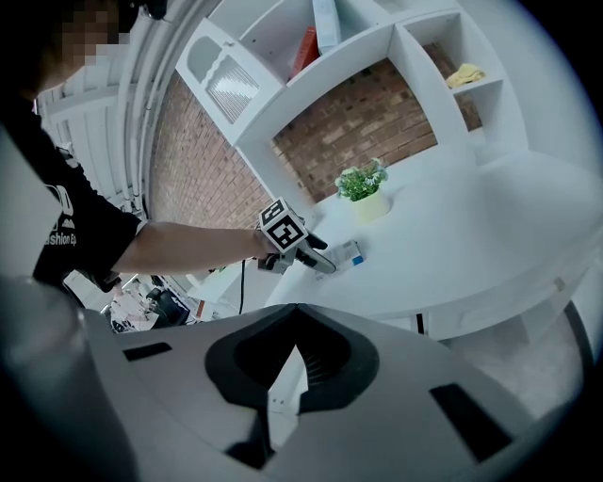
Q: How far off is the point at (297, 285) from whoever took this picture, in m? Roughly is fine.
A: Looks like 0.40 m.
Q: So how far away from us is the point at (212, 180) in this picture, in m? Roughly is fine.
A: 1.07 m.
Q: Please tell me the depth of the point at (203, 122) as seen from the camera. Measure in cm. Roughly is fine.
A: It's 78 cm away.
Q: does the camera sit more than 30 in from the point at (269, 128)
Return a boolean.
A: False
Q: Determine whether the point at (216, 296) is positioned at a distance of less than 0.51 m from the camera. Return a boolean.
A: False
